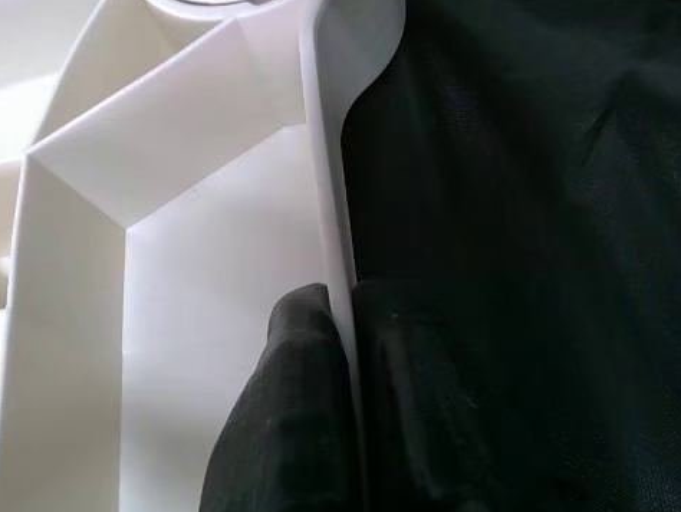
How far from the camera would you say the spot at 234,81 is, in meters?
0.127 m
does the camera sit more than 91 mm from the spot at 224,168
yes
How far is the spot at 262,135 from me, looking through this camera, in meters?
0.143 m
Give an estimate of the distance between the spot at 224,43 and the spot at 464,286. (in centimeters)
6.9 cm
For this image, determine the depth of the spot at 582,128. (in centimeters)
12.4 cm
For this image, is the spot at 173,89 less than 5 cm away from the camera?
no
